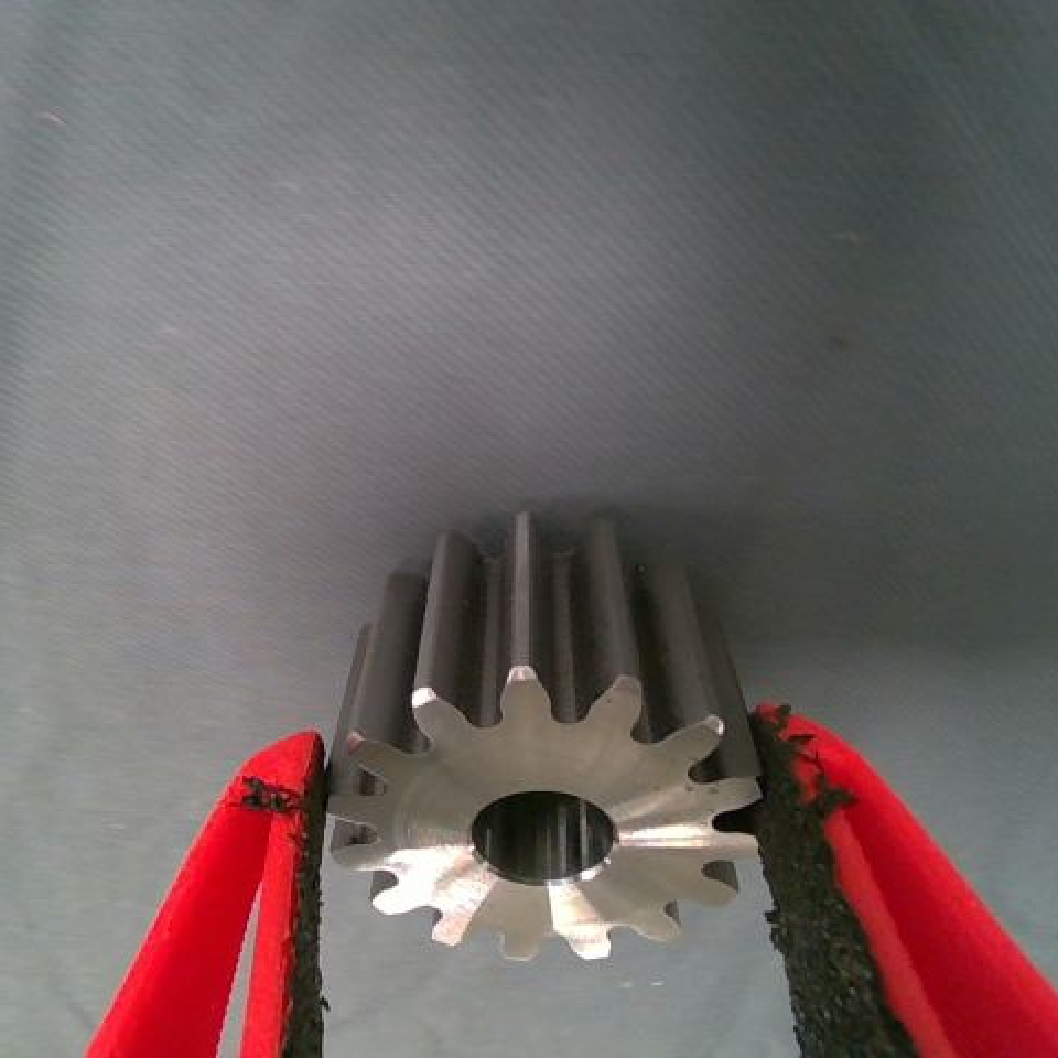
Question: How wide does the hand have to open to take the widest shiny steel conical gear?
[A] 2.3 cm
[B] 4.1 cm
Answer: B

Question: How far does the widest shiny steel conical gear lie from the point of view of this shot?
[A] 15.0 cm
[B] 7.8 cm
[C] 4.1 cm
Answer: B

